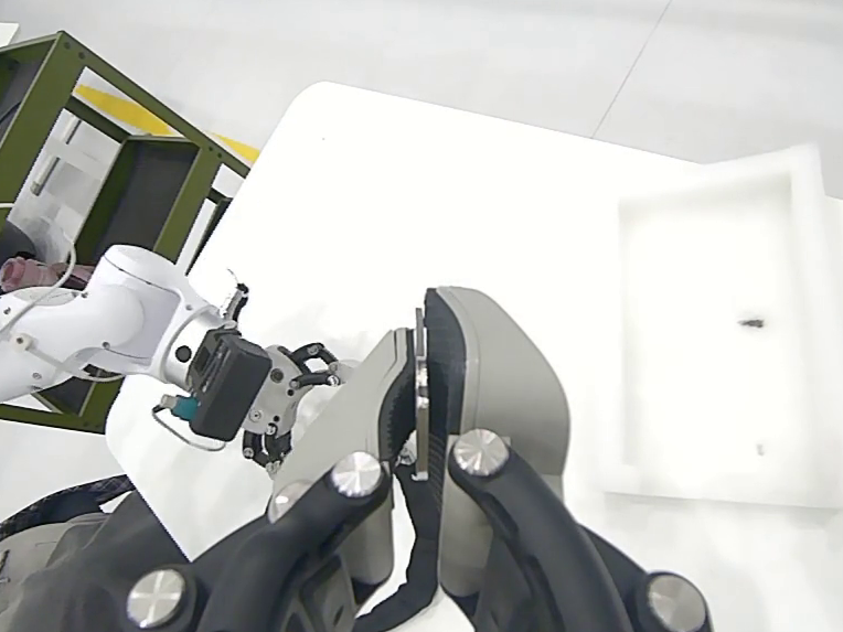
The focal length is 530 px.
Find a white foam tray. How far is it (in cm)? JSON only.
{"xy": [725, 407], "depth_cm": 37.9}
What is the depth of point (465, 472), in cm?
8.4
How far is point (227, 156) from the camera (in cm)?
113.6
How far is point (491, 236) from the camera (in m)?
0.531
